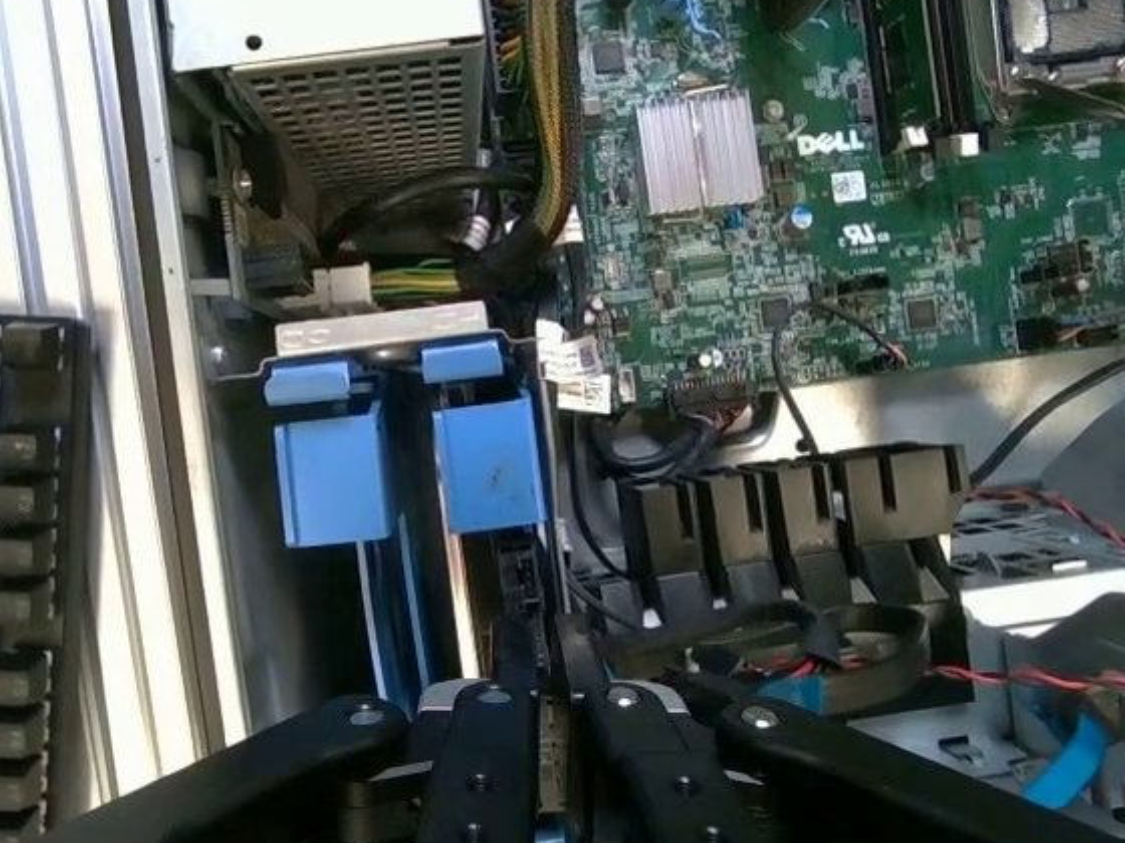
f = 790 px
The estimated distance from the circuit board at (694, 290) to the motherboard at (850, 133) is 8.9 centimeters.
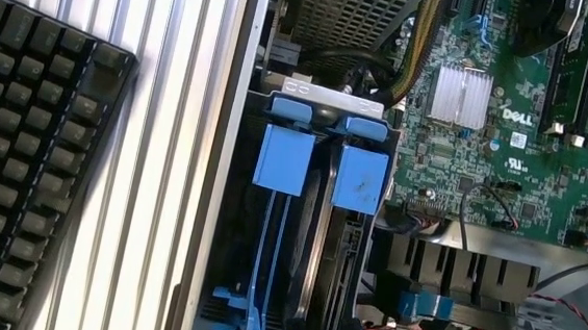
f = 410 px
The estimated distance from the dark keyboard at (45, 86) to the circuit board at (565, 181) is 40.4 centimeters.
